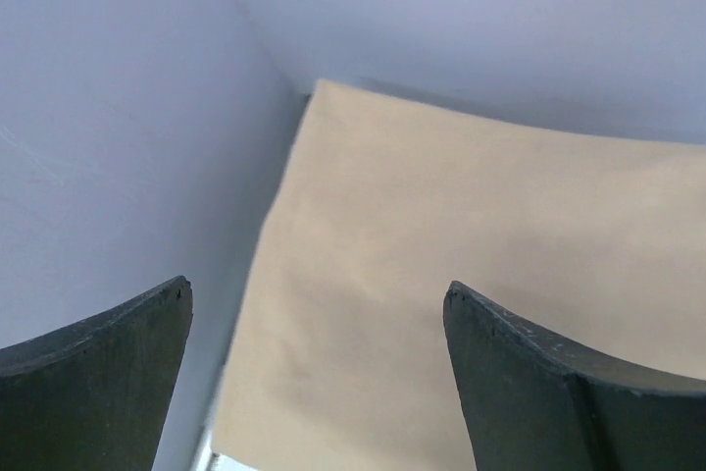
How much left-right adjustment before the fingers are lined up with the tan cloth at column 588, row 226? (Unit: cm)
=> Right 14.4 cm
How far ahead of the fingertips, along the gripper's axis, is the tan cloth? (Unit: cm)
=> 7.1 cm
